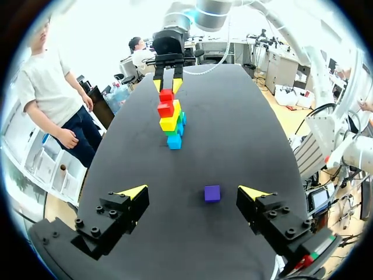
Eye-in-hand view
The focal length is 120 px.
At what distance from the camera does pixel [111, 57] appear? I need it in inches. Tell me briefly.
Pixel [111, 57] lies at roughly 68.1in from the camera.
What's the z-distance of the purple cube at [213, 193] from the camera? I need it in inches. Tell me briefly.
Measured from the camera, the purple cube at [213, 193] is 8.9in away.
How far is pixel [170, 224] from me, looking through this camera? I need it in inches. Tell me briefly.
From the viewpoint of this photo, pixel [170, 224] is 8.7in away.
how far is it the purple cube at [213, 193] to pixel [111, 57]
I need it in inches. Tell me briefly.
The Euclidean distance from the purple cube at [213, 193] to pixel [111, 57] measures 120.1in.
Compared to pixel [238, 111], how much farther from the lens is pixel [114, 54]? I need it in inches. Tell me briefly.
From the viewpoint, pixel [114, 54] is farther than pixel [238, 111] by approximately 54.7in.
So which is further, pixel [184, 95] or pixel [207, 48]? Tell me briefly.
Measured from the camera, the farther of pixel [184, 95] and pixel [207, 48] is pixel [207, 48].
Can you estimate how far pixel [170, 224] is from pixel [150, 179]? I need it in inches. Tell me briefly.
The 3D distance between pixel [150, 179] and pixel [170, 224] comes to 5.0in.
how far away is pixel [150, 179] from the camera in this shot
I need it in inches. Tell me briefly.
Relative to the camera, pixel [150, 179] sits at a depth of 11.6in.
